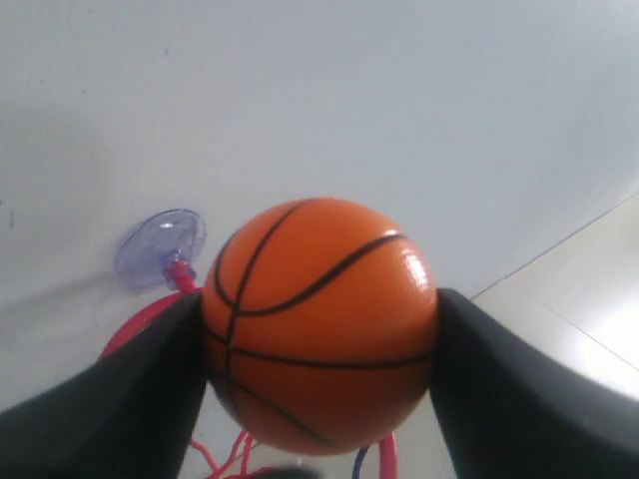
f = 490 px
* **distance, fingertips to the orange ball (centimetres):** 2.7
